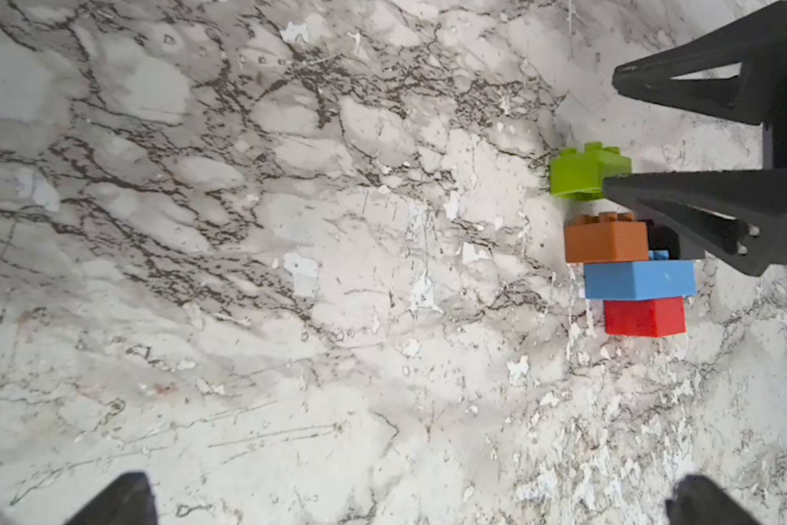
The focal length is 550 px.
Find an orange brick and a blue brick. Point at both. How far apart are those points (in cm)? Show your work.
Orange brick: at (601, 239), depth ≈ 29.0 cm
Blue brick: at (637, 280), depth ≈ 29.1 cm
Difference across the image ≈ 2.7 cm
Depth difference = 29.1 − 29.0 = 0.1 cm
Distance = √(difference across the image² + depth difference²) = √(2.7² + 0.1²) = 2.7 cm
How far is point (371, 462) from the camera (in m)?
0.221
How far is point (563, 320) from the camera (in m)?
0.299
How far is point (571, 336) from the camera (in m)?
0.301
